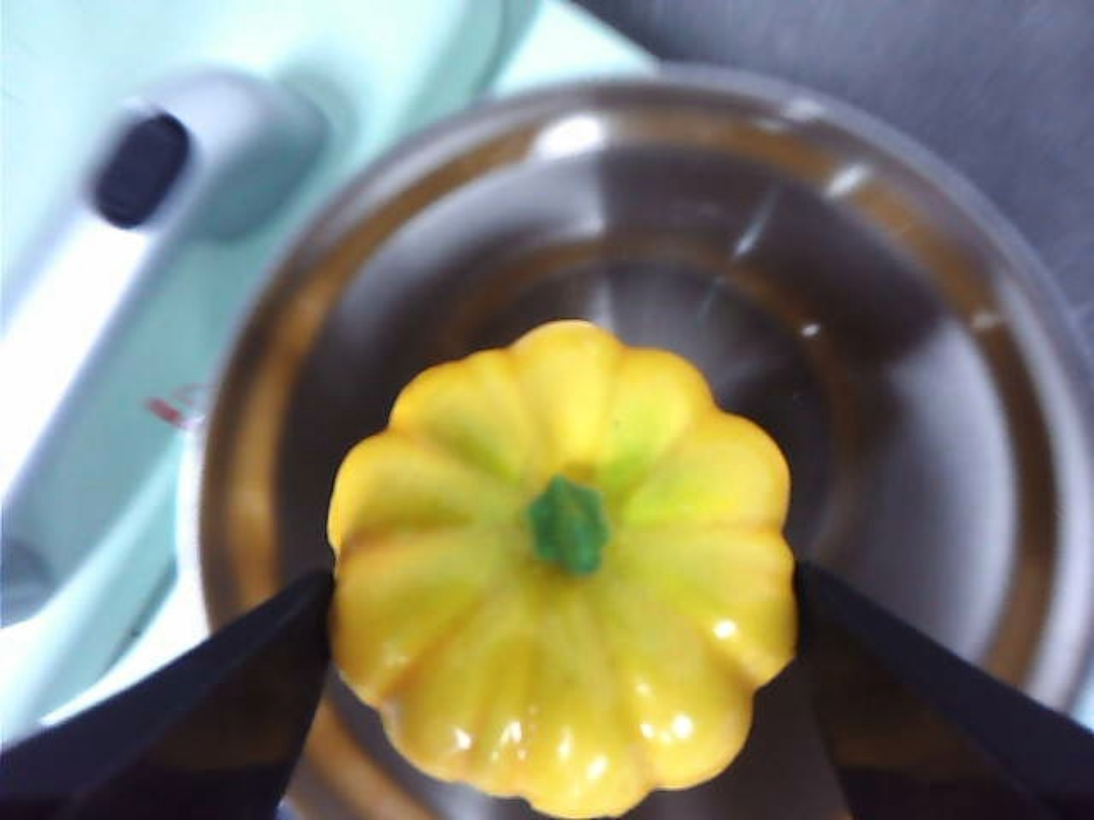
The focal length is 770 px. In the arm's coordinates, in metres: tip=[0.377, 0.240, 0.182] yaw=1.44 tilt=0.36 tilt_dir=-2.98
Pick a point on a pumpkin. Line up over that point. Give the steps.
Pumpkin: pixel (564, 573)
Spot straight below the gripper: (566, 592)
Offset right in the picture ≈ 0.002 m
Offset up in the picture ≈ 0.008 m
Picture right, in the arm's axes = (cos(yaw), sin(yaw)) = (cos(1.44), sin(1.44)) = (0.130, 0.991)
Picture up, in the arm's axes = (-sin(yaw), cos(yaw)) = (-0.991, 0.130)
Move = offset right · picture right + offset up · picture up = 0.002 · (0.130, 0.991) + 0.008 · (-0.991, 0.130) = (-0.008, 0.003) m
Goal = tip + move = (0.377, 0.240) + (-0.008, 0.003) = (0.369, 0.243) m
Length of the move = √((-0.008)² + 0.003²) = 0.009 m
Lined up already (within 0.02 m)? 0.009 < 0.02, so yes
